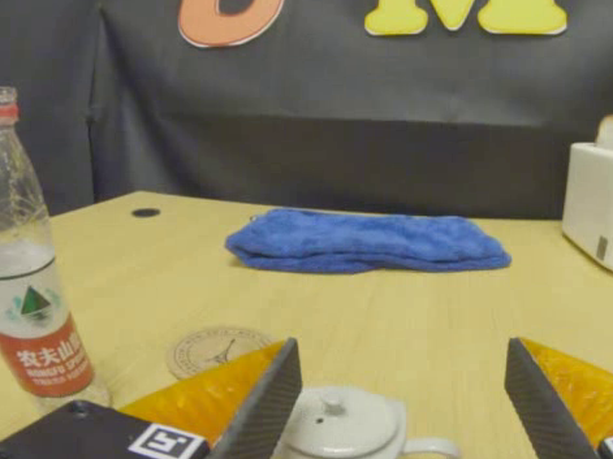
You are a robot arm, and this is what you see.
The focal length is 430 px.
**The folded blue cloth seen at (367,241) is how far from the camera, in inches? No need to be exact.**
about 21 in

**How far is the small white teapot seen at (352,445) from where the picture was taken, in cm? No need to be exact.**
about 15 cm

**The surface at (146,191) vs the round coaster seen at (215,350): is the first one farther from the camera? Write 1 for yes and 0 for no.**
1

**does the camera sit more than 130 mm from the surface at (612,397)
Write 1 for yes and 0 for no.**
0

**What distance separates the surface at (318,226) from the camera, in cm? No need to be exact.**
about 61 cm

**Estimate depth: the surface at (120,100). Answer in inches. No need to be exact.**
about 39 in

